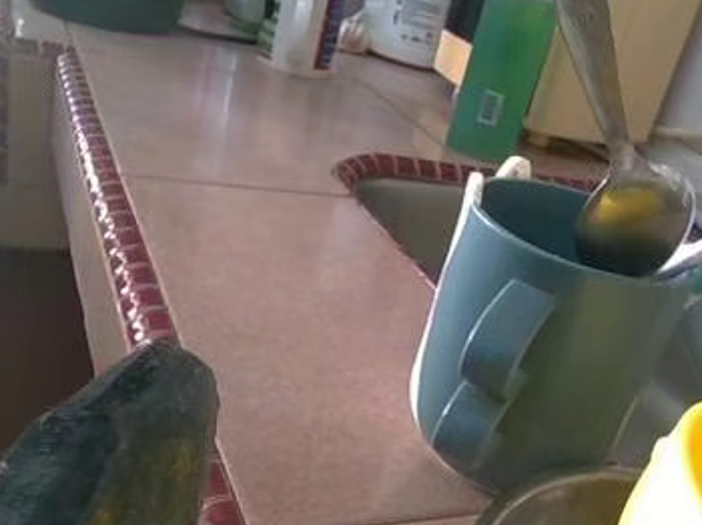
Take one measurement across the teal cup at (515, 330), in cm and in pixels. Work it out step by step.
Actual size ≈ 7.7 cm
Endpoints: (435, 292), (641, 391)
Size in pixels = √((641 - 435)² + (391 - 292)²) = 229 px
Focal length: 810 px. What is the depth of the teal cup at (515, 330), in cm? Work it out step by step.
Depth = focal length · actual size / size in pixels = 810 · 7.7 / 229 = 27.2 cm
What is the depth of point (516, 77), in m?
0.661
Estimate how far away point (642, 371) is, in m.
0.268
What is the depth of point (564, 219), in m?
0.297
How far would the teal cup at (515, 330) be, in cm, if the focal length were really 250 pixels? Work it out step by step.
Depth = focal length · actual size / size in pixels = 250 · 7.7 / 229 = 8.4 cm
